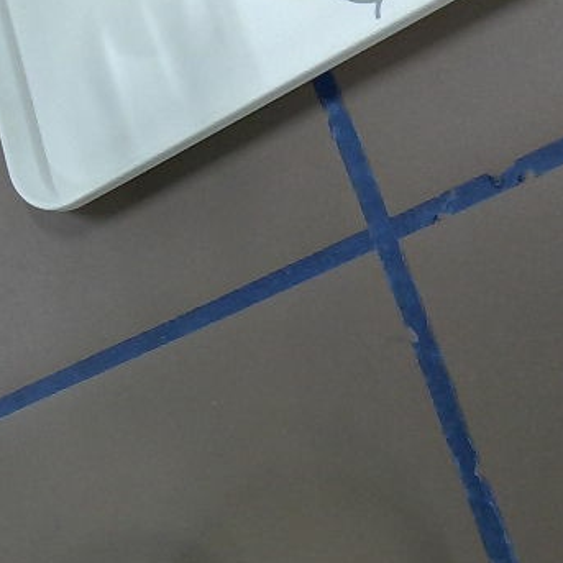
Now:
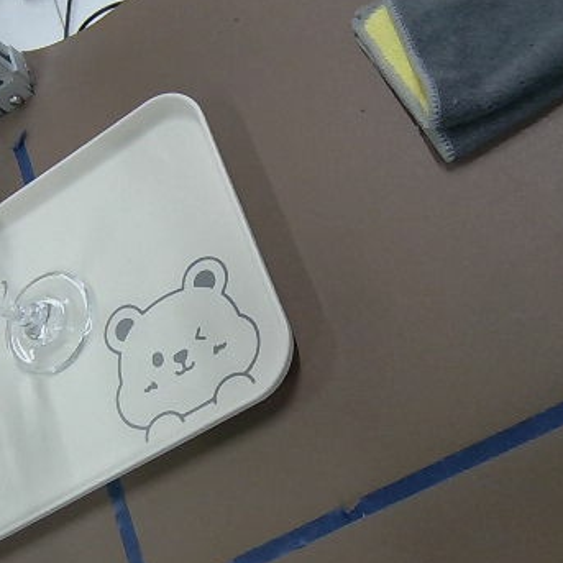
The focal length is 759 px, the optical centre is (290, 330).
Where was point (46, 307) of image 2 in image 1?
out of view
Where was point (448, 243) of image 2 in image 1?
out of view
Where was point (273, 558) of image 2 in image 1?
out of view
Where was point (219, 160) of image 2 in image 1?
out of view
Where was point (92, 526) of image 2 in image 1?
[293, 138]
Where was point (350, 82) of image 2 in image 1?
out of view
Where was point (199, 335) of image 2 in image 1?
out of view
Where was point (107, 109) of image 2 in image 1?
out of view
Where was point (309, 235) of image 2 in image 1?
out of view
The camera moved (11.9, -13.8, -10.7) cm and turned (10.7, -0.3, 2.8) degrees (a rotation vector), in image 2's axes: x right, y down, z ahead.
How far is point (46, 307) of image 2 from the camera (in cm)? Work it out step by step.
Same point in image 1: out of view, so can't triangulate
Depth: about 50.1 cm
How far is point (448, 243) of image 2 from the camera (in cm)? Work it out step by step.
Same point in image 1: out of view, so can't triangulate
Depth: about 40.3 cm
